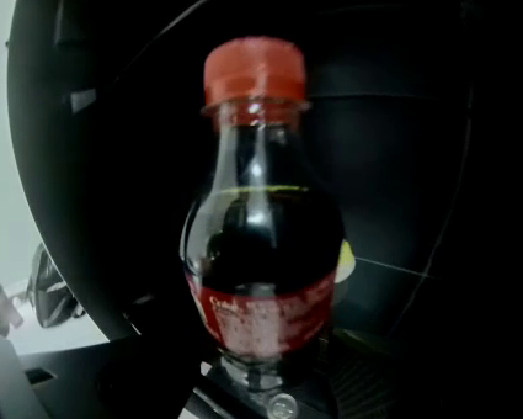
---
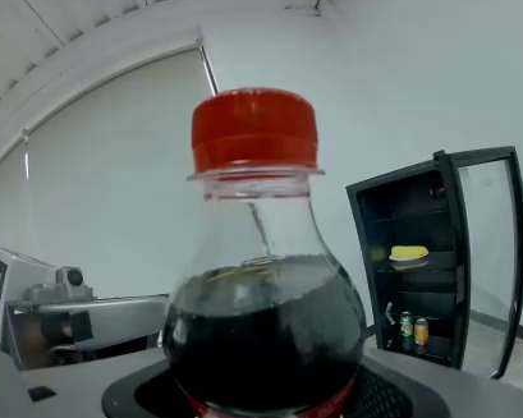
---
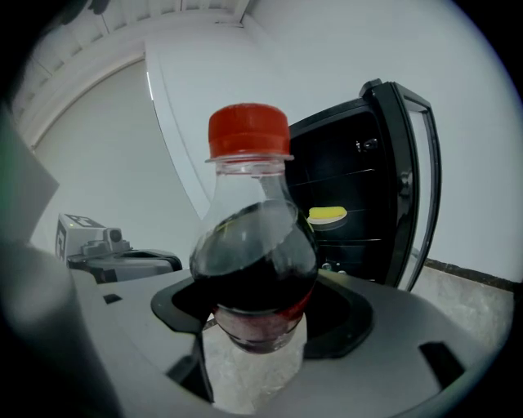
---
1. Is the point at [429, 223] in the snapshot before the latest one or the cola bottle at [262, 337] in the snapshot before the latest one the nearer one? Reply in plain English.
That would be the cola bottle at [262, 337] in the snapshot before the latest one.
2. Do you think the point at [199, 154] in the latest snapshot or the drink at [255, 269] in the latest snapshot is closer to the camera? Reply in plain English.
The drink at [255, 269] in the latest snapshot is closest.
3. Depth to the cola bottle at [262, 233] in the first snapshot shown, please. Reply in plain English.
Estimated at 2.0 inches.
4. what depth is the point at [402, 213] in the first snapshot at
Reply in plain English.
I'd say 7.6 inches.
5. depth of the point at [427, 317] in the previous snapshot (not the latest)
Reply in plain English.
About 27.4 inches from the camera.
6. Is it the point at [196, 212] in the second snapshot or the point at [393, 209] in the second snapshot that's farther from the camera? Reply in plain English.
The farther one is the point at [196, 212] in the second snapshot.
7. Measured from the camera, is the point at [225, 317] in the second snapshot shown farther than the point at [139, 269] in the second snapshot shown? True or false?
false
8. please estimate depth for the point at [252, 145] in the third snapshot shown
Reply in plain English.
Maybe 2.6 inches.
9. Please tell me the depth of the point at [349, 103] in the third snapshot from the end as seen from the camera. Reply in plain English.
8.1 inches, roughly.
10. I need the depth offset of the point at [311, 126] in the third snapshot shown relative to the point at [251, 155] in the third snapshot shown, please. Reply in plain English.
Around 7.4 inches, I think.
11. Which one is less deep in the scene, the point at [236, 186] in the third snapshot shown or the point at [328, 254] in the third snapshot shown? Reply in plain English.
Closer: the point at [236, 186] in the third snapshot shown
